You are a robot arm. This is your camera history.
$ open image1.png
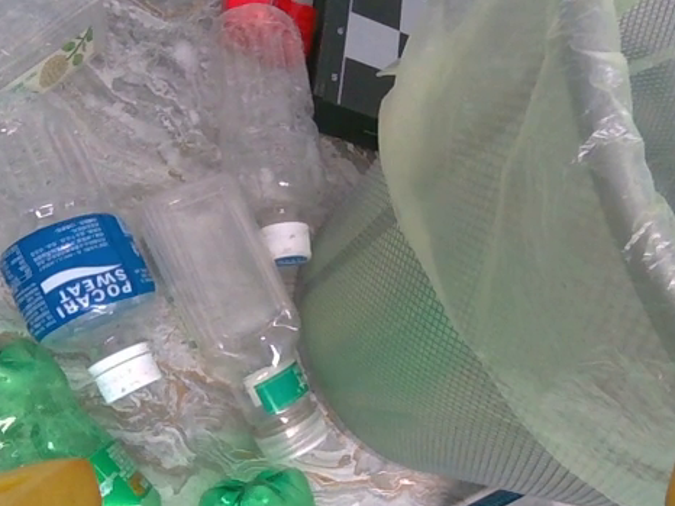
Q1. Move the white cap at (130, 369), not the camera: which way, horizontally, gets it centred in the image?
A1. Right.

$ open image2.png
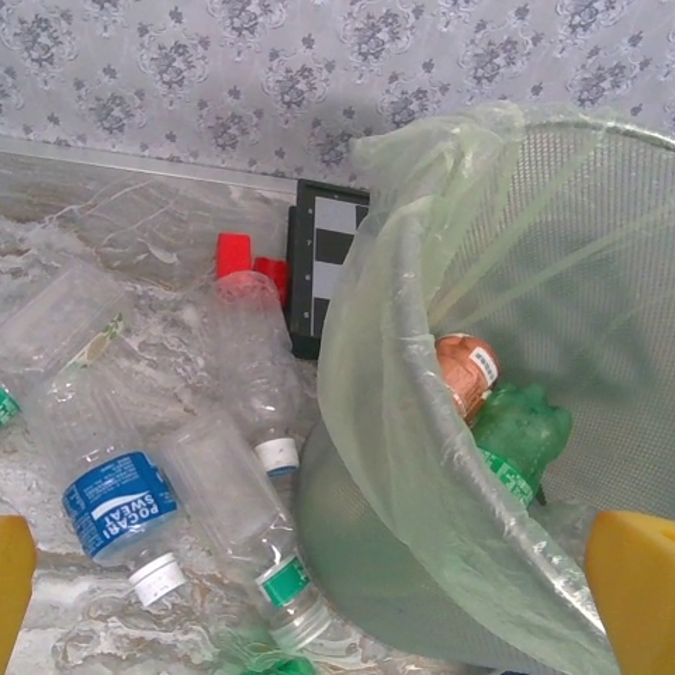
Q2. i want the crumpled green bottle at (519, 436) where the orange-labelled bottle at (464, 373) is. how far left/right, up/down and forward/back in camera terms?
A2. 3.3 centimeters to the left / 4.2 centimeters up / 1.5 centimeters forward.

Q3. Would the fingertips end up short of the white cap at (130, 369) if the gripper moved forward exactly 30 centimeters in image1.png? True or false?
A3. False.

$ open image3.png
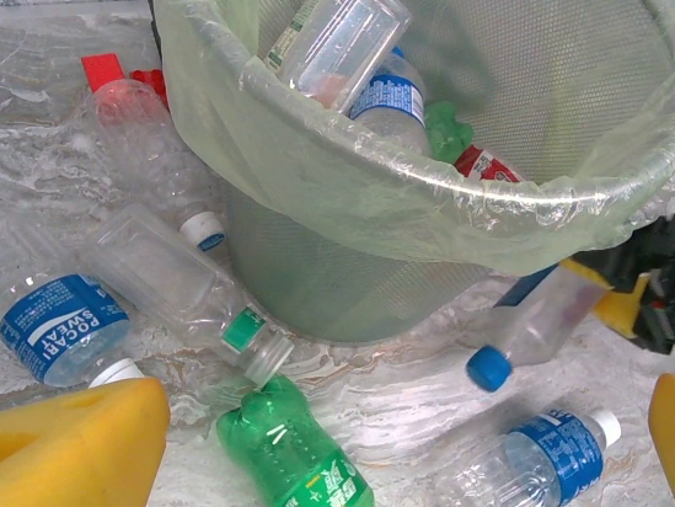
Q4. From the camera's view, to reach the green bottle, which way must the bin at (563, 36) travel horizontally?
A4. Left.

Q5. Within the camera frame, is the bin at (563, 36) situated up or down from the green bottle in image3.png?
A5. Up.

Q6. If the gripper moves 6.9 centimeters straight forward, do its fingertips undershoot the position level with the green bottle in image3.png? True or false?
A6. True.

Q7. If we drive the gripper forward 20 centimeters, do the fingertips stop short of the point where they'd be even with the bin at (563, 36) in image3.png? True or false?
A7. True.

